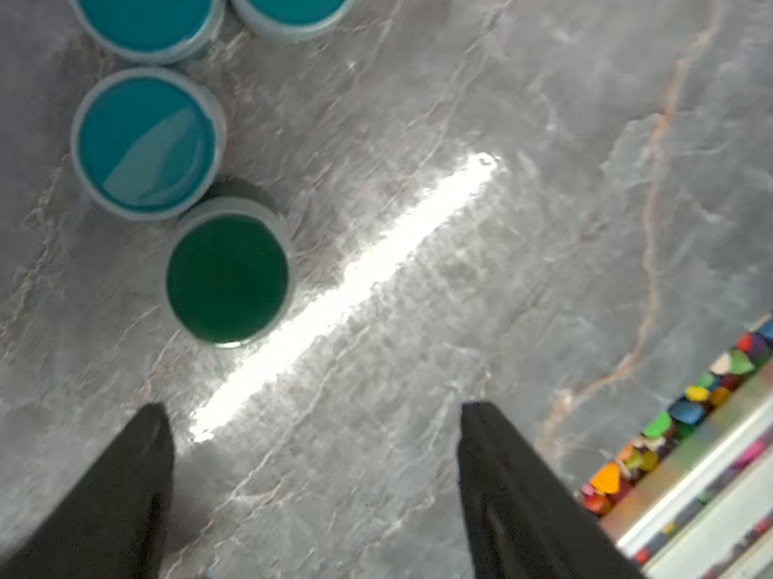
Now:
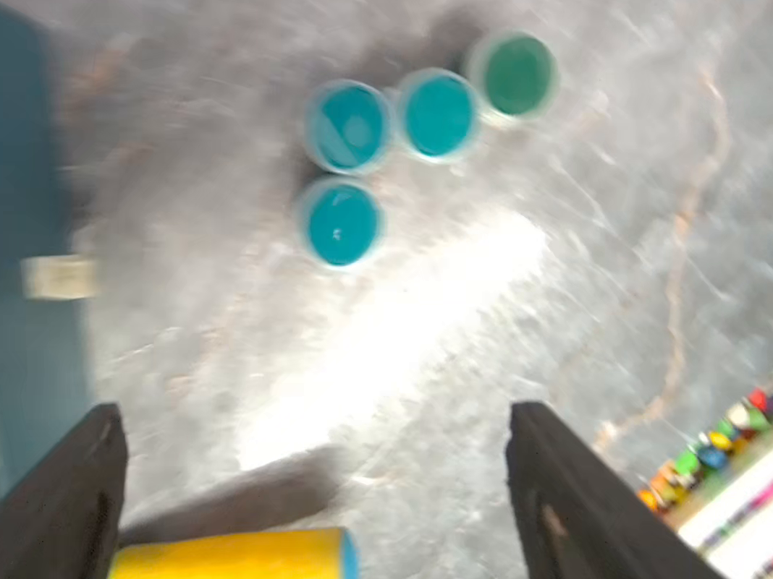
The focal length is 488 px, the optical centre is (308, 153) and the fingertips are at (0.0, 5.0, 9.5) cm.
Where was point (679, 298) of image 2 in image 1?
[656, 223]
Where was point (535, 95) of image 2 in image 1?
out of view
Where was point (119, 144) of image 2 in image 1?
out of view
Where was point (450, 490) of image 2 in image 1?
[362, 497]
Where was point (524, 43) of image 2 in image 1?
out of view
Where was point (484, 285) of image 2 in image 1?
[398, 226]
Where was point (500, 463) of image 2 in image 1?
[433, 460]
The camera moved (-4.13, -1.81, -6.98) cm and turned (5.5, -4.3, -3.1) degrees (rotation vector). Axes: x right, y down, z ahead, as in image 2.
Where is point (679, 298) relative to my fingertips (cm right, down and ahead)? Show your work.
Same point in image 1: (656, 223)
Lens distortion: small
With the camera's turn undone = (656, 223) rotated by (-5.5, 4.3, 3.1) degrees = (717, 299)
Parallax in x = 717 - 679 = 38 px
Pixels from centre = 717 - 308 = 409 px
Depth = (focal length * move right - pixels from centre * move ahead) / parallax = (488 * (-4.13) - 409 * (-6.98)) / 38 = (-2015.44 - (-2854.82)) / 38 = 839.38 / 38 = 22.1 cm
Right of the camera ≈ 16.8 cm
Down from the camera ≈ 6.2 cm
From the fingertips = (right, down, depth) - fingertips = (16.8, 6.2, 22.1) - (0.0, 5.0, 9.5) = (16.8, 1.2, 12.6) cm
Between the fingers? no
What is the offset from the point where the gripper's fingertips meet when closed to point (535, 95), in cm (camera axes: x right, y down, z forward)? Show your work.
Same point in image 1: out of view, so can't triangulate
Depth by eye ≈ 18.5 cm
Right of the camera = (x - centre x) * depth / focal length = (535 - 308) * 18.5 / 488 = 8.6 cm
Down from the camera = (y - centre y) * depth / focal length = (95 - 153) * 18.5 / 488 = -2.2 cm
From the fingertips = (right, down, depth) - fingertips = (8.6, -2.2, 18.5) - (0.0, 5.0, 9.5) = (8.6, -7.2, 9.0) cm
Between the fingers? no
